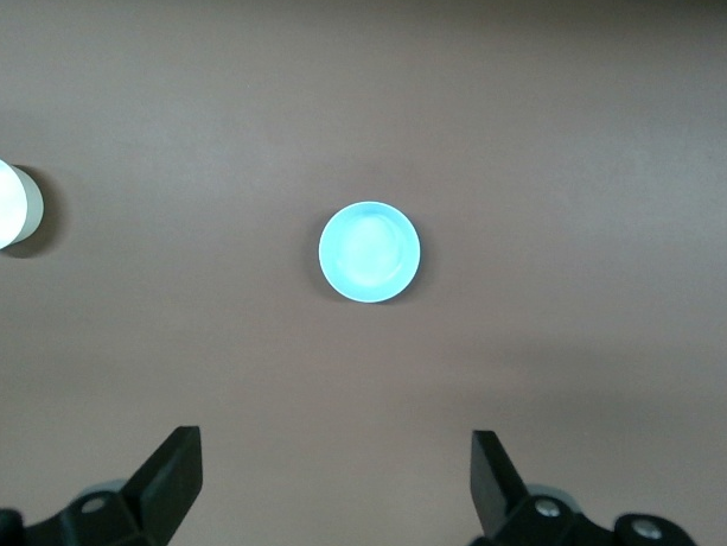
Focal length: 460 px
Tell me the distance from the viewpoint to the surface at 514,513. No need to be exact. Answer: 0.11 m.
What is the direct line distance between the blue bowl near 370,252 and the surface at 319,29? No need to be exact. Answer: Around 0.28 m, point to point.
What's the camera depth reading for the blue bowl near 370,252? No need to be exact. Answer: The camera is 0.59 m from the blue bowl near 370,252.
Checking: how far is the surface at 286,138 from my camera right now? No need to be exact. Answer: The camera is 0.58 m from the surface at 286,138.
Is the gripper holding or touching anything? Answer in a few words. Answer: No, nothing.
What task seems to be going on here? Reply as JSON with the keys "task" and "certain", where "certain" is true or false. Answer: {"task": "possibly moving in to pick up an object from the surface", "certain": false}
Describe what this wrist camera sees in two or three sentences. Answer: A plain greyish surface fills the view, with a round, light blue dish-like object near the middle. A white rounded object is partly cut off at the left edge. Two black gripper fingers reach in from the bottom corners.
